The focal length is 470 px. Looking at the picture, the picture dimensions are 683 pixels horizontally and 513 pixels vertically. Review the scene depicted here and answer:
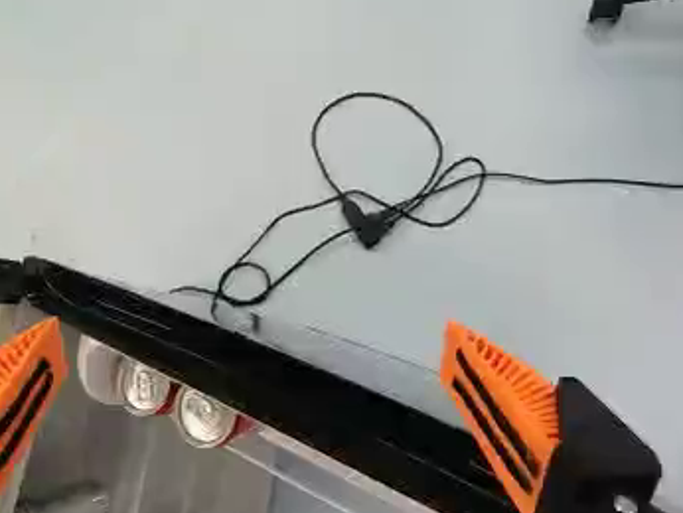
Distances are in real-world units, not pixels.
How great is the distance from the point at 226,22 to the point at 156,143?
423mm

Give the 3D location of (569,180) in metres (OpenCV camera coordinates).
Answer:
(0.461, -0.161, 1.070)

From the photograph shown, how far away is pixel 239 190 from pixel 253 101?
26.3 centimetres

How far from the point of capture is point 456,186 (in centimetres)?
111.3

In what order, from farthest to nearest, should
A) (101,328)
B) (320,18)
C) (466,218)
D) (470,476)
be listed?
(320,18) → (466,218) → (101,328) → (470,476)

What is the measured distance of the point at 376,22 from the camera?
124.2 centimetres

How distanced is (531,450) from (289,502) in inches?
39.22

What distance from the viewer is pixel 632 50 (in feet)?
3.61

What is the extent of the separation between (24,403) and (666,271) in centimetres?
111.1

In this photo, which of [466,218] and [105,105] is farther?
[105,105]

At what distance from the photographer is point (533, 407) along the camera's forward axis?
0.474ft

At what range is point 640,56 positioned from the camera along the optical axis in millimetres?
1096

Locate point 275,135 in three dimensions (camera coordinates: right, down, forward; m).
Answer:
(-0.179, -0.327, 1.240)

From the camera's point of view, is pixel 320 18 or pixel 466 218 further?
pixel 320 18

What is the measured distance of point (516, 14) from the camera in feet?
3.84

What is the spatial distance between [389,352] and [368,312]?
0.10 m

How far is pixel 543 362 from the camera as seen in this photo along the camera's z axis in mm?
1009

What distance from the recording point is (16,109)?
1.49 meters

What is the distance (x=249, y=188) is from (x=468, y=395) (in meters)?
1.11

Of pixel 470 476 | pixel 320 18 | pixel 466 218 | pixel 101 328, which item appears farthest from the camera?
pixel 320 18

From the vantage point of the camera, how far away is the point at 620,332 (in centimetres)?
99.6

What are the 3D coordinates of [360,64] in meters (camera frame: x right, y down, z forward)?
(0.045, -0.501, 1.226)
